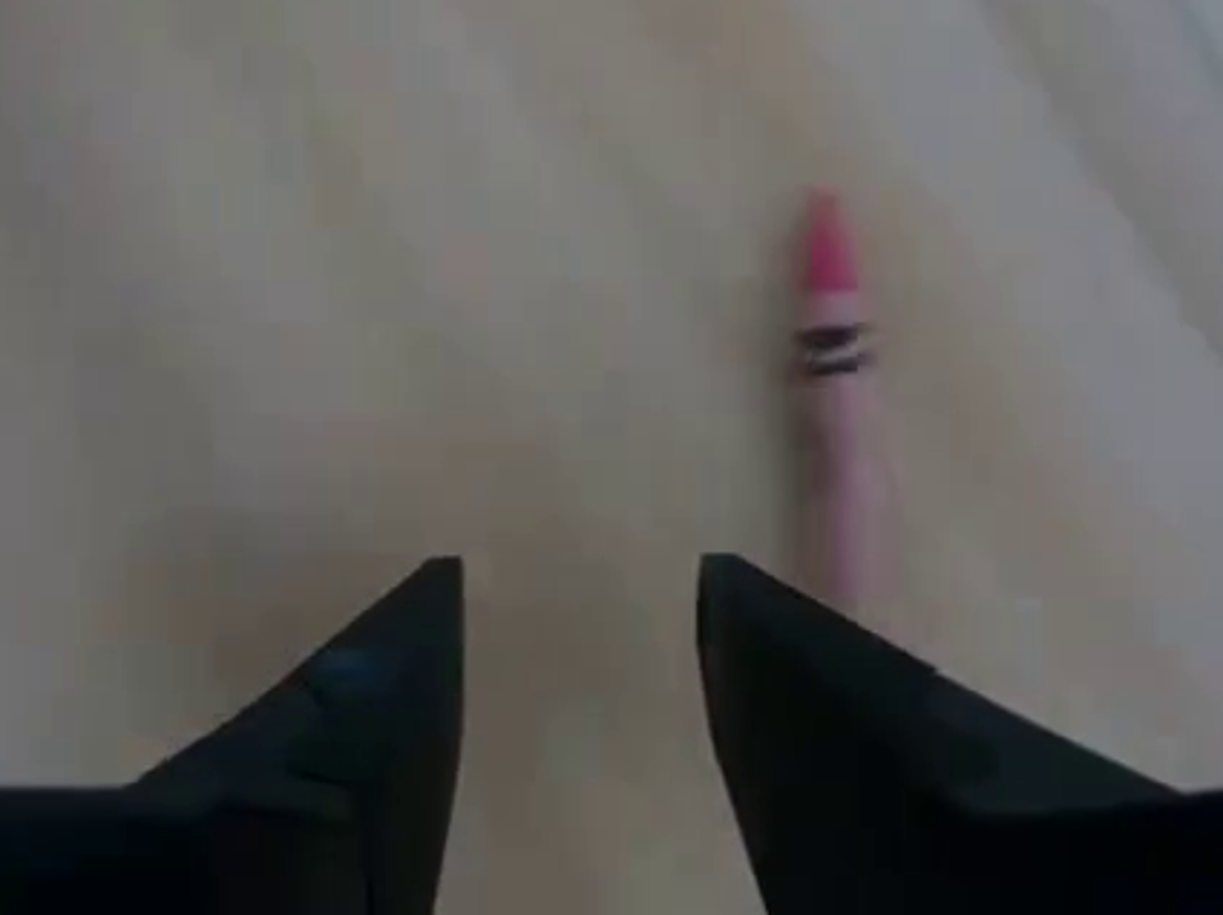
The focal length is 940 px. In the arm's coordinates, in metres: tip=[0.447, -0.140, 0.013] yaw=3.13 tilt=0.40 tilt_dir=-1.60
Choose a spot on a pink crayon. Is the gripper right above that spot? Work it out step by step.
Pink crayon: at (830, 401)
Where the gripper would land: (577, 579)
Gap right in the image ≈ 0.033 m
Gap up in the image ≈ 0.023 m
Image right, in the arm's axes = (cos(yaw), sin(yaw)) = (cos(3.13), sin(3.13)) = (-1.000, 0.012)
Image up, in the arm's axes = (-sin(yaw), cos(yaw)) = (-0.012, -1.000)
Move = gap right × image right + gap up × image up = 0.033 × (-1.000, 0.012) + 0.023 × (-0.012, -1.000) = (-0.033, -0.023) m
New position = tip + move = (0.447, -0.140) + (-0.033, -0.023) = (0.414, -0.163) m
Length of the move = √((-0.033)² + (-0.023)²) = 0.040 m
Lined up (within 0.02 m)? 0.040 ≥ 0.02, so no
